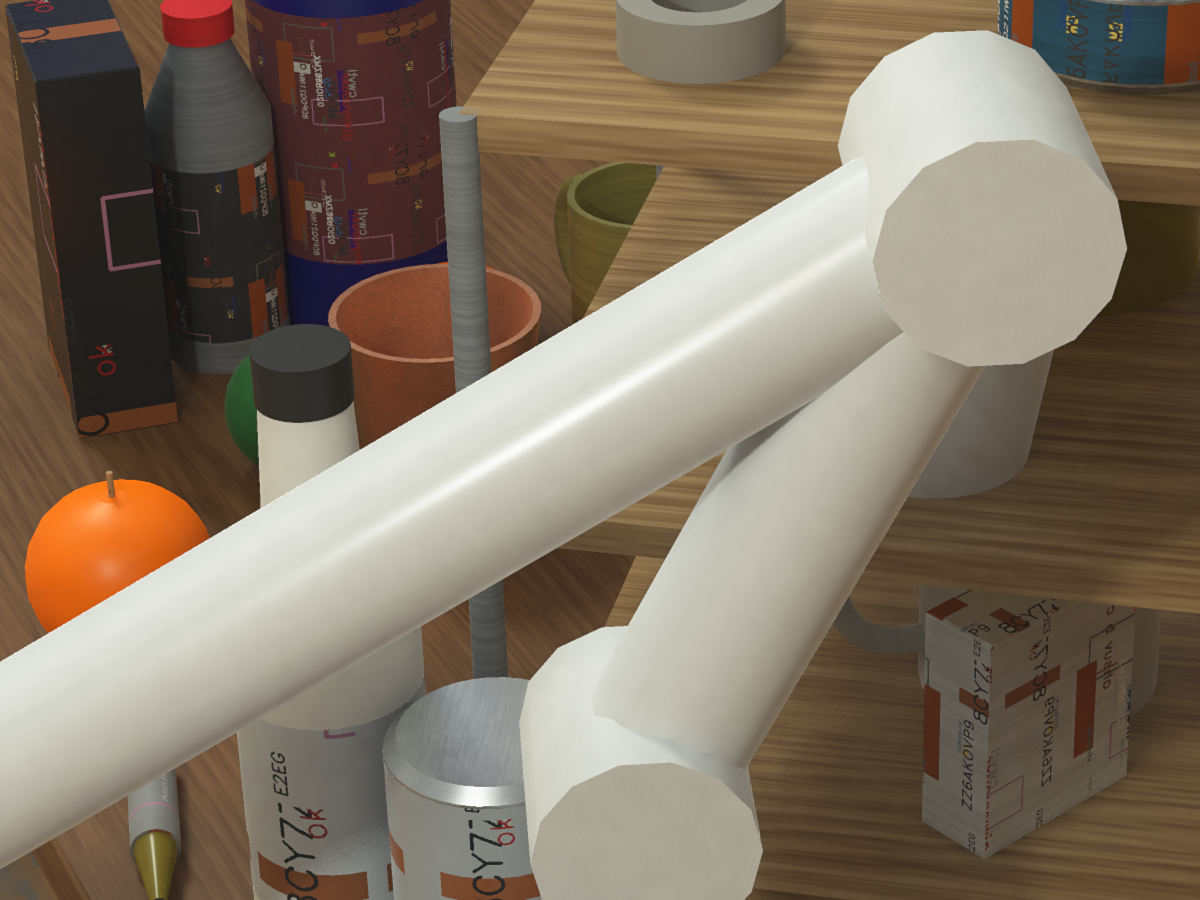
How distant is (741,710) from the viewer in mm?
902

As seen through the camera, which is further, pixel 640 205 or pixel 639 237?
pixel 640 205

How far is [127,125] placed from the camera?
1.376 m

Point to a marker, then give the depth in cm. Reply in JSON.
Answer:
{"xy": [155, 833], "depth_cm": 116.5}

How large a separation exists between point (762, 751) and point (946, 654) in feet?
0.353

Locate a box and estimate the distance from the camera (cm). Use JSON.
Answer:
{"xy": [1021, 712], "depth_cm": 112.6}

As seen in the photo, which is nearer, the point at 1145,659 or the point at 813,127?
the point at 813,127

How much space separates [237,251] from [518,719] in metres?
0.478

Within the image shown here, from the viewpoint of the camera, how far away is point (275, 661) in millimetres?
869

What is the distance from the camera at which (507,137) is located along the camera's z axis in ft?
3.339

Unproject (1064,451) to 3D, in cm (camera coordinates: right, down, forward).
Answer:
(15.0, 0.0, 110.6)

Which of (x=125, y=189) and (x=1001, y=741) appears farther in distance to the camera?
(x=125, y=189)

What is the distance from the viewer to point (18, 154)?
168.9cm

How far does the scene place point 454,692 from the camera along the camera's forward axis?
3.419ft

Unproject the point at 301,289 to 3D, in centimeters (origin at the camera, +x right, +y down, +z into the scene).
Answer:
(-13.1, -7.0, 149.8)

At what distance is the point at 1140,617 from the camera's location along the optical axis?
3.921ft

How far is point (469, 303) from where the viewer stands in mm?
1043

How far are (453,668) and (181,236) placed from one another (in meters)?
0.277

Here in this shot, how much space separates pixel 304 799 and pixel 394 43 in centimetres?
47.4
